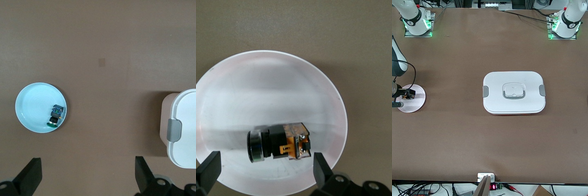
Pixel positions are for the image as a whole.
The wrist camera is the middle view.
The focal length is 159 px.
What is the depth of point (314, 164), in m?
0.145
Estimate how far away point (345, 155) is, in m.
0.210
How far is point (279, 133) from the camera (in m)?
0.169
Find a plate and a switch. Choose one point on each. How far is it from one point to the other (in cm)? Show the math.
Plate: pixel (265, 90), depth ≈ 18.4 cm
Switch: pixel (278, 146), depth ≈ 16.6 cm
Gap in the image plane ≈ 6.2 cm
Depth gap = 18.4 - 16.6 = 1.8 cm
Distance = √(gap in the image plane² + depth gap²) = √(6.2² + 1.8²) = 6.5 cm
